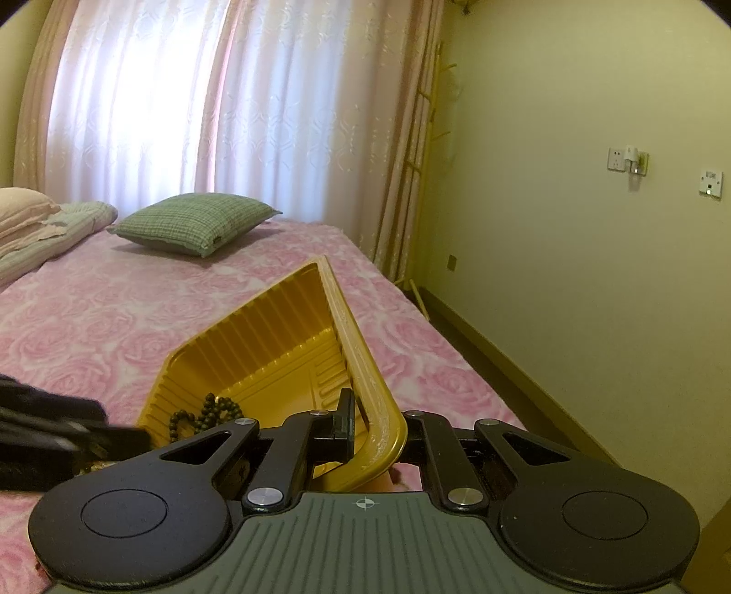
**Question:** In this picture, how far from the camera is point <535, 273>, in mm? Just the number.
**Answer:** 1339

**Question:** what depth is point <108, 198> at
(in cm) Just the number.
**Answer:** 151.3

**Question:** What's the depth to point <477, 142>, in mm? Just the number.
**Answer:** 1649

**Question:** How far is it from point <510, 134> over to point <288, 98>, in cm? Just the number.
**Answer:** 118.8

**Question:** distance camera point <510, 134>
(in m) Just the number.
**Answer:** 1.390

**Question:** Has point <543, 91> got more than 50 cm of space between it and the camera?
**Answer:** yes

